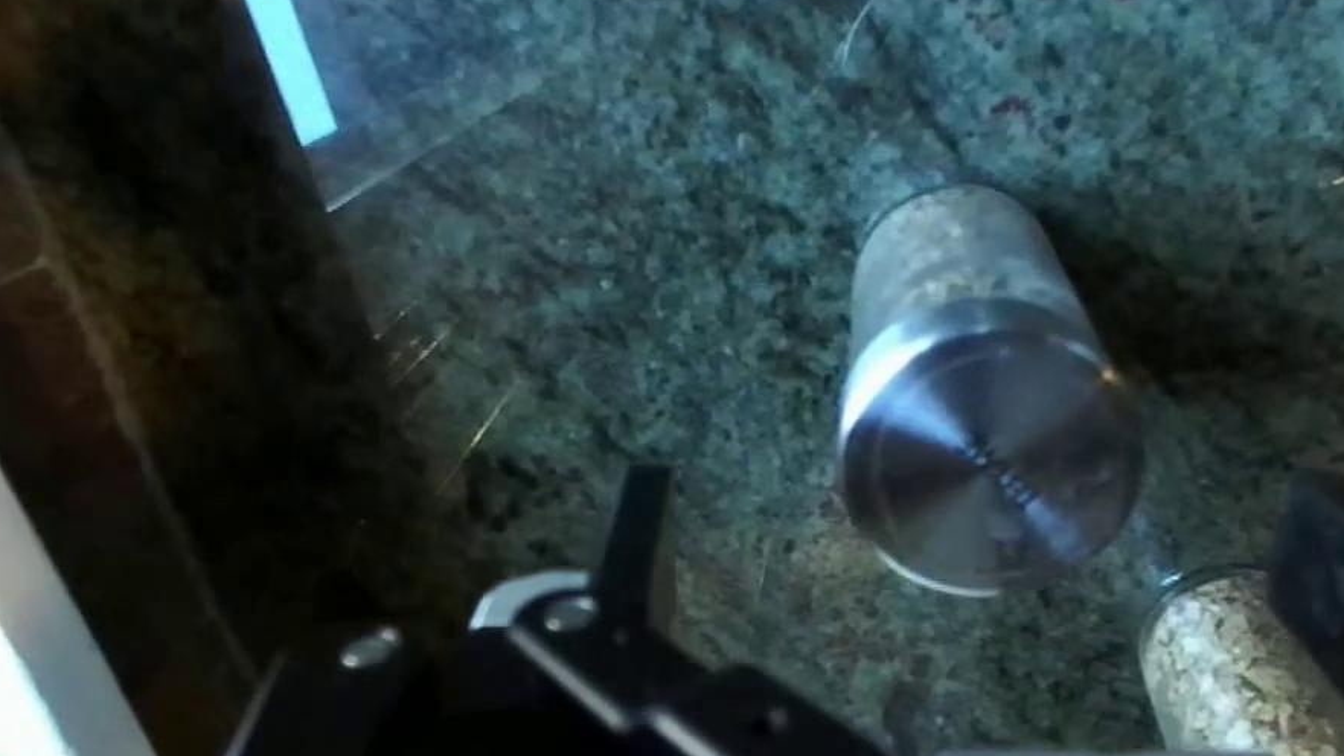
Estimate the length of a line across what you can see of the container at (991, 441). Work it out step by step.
Physical span ≈ 4.1 cm
Edges: (840, 465), (1093, 330)
Apparent span = √((1093 − 840)² + (465 − 330)²) = 287 px
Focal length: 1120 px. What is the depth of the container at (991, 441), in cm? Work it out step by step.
Distance from the camera = focal length × physical span / apparent span = 1120 × 4.1 / 287 = 16.0 cm
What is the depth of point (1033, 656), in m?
0.280
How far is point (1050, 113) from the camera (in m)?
0.227
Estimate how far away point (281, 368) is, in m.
0.267
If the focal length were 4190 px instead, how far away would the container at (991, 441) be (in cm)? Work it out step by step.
Distance from the camera = focal length × physical span / apparent span = 4190 × 4.1 / 287 = 59.9 cm
